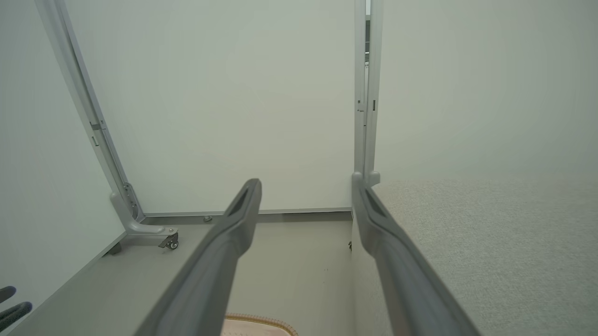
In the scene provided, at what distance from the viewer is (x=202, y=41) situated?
741 millimetres

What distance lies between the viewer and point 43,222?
2.017 ft

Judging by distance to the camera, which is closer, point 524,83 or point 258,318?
point 258,318

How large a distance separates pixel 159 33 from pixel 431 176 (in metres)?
1.076

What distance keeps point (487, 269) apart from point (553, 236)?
13.1 cm

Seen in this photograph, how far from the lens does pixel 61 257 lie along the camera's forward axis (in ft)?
2.146

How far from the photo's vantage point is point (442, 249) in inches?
12.88

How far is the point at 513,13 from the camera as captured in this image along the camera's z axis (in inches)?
25.16

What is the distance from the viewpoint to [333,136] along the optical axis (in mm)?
834

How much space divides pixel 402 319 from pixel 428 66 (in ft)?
2.771

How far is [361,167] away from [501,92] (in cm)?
51.0

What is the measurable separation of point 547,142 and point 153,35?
4.607 ft

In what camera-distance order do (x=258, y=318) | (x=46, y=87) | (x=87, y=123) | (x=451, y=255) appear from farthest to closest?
(x=87, y=123) → (x=46, y=87) → (x=258, y=318) → (x=451, y=255)

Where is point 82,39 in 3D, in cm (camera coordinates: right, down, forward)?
(-75.1, -44.8, 75.7)

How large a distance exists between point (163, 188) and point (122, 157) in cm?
20.2

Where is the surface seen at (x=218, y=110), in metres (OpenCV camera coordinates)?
(-0.286, -0.207, 0.824)

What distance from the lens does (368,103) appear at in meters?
0.780

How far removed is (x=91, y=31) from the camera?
0.746 meters

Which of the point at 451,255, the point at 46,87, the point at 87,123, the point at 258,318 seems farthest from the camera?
the point at 87,123

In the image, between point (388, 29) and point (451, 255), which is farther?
point (388, 29)

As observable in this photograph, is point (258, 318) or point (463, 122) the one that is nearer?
point (258, 318)

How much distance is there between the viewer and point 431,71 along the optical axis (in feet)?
2.365

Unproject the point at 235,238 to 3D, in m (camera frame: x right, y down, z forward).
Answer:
(-0.023, 0.026, 0.083)
